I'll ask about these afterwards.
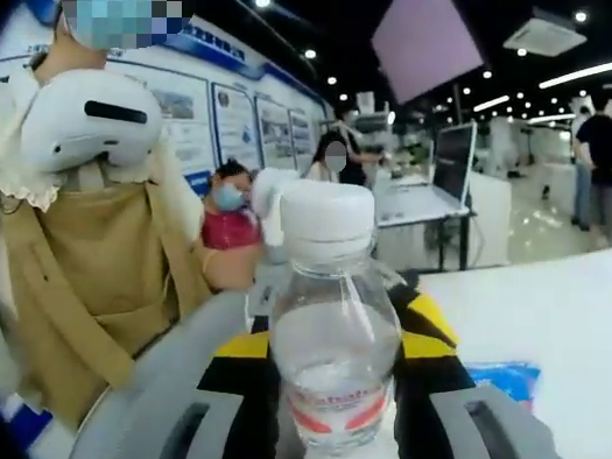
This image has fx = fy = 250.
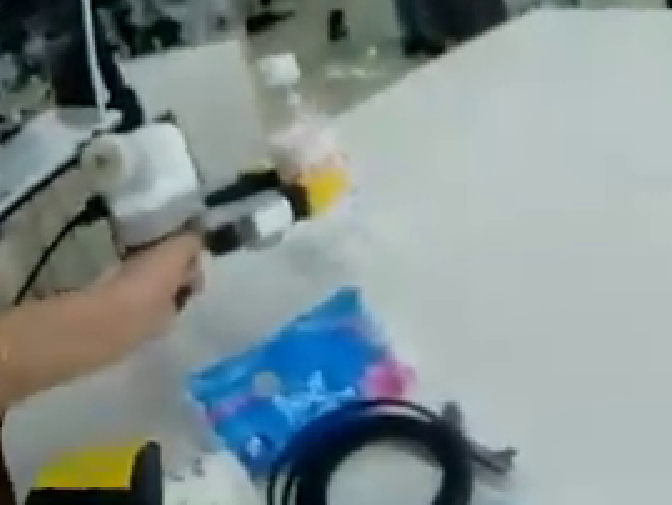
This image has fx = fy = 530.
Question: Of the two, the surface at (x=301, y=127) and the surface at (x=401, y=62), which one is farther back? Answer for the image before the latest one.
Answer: the surface at (x=301, y=127)

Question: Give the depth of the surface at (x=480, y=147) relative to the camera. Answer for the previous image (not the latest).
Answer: 12.1 ft

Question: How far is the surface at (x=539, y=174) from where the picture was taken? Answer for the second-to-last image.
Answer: 9.6 ft

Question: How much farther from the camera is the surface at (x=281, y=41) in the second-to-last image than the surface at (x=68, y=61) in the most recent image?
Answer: 5.8 ft

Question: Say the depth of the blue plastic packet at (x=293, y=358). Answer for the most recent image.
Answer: 1.1 ft

